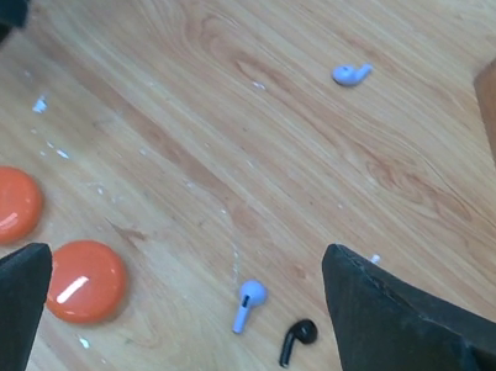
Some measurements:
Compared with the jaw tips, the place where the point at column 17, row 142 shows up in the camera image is higher.
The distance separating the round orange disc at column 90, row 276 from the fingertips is 144 mm.
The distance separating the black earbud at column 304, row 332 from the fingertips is 168 mm.
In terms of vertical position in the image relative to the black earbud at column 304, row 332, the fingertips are further up.
